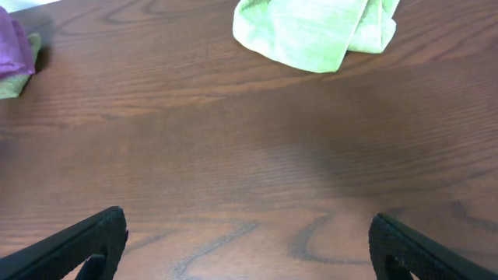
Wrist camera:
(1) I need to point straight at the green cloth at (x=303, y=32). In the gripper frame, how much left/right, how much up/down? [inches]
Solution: 3.1 in right, then 2.4 in up.
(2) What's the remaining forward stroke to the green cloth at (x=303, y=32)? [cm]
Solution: 32.0 cm.
